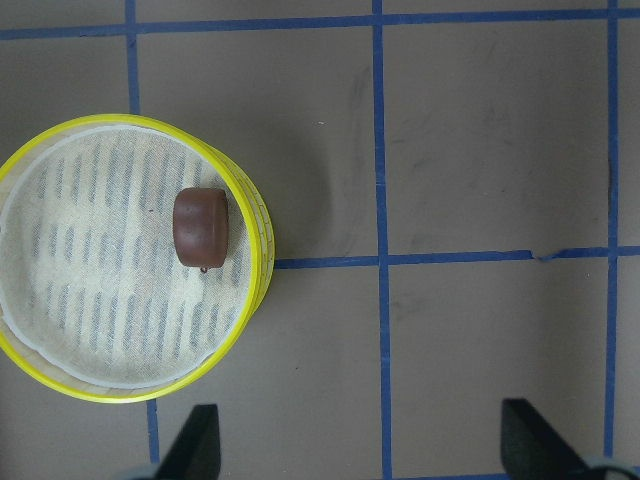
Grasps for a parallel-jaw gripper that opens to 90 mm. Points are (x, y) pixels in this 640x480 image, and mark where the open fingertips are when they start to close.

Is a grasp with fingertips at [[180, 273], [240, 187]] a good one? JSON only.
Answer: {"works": false, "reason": "blocked"}

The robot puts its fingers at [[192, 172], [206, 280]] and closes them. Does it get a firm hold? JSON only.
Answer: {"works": true}

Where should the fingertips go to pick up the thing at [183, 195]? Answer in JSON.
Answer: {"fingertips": [[171, 222], [239, 227]]}

